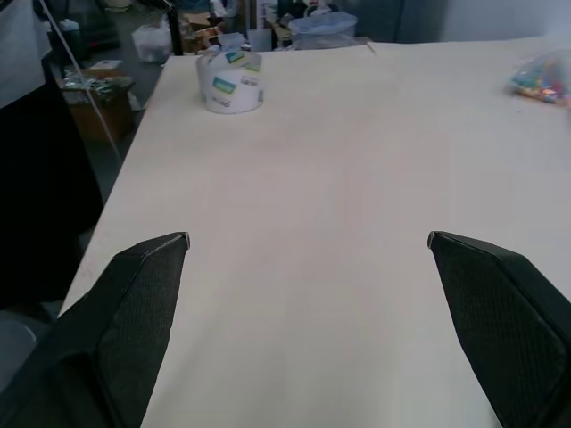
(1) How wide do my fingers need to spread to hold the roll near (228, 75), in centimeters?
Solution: I'd put it at 8.0 cm.
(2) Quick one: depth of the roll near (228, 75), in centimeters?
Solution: Roughly 44.5 cm.
